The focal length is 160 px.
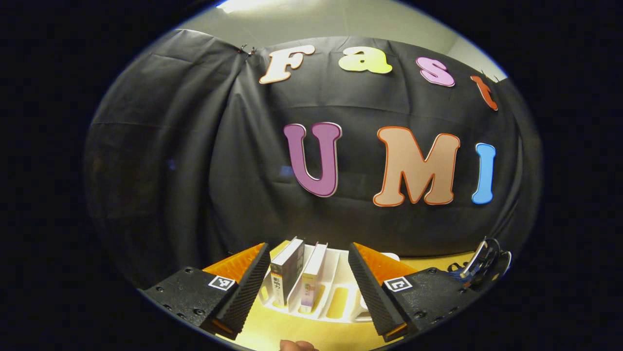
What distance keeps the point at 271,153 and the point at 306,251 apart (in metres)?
0.483

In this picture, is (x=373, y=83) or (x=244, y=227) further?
(x=244, y=227)

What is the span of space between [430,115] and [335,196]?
1.764ft

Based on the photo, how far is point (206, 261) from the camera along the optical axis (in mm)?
556

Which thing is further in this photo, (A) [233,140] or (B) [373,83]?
(A) [233,140]

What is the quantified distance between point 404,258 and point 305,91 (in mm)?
987

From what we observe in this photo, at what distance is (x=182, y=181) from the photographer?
19.95 inches

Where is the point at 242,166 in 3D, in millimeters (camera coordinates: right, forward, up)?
(-324, 692, 63)

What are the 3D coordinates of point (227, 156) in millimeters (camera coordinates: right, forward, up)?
(-397, 663, 119)

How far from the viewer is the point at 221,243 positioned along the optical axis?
67.1 cm

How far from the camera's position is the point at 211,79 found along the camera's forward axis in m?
0.541

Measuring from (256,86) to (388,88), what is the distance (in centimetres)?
65.0

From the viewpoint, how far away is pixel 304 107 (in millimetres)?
599

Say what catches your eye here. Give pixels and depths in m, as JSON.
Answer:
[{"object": "pale pink book", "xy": [312, 275], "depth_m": 0.234}, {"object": "dark-covered book", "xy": [286, 270], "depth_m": 0.280}, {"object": "rack", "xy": [336, 287], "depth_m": 0.395}]

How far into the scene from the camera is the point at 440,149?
41.8 centimetres

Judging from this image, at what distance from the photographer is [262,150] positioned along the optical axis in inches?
26.76

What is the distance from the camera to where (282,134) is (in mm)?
656

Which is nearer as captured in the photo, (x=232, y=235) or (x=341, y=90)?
(x=341, y=90)
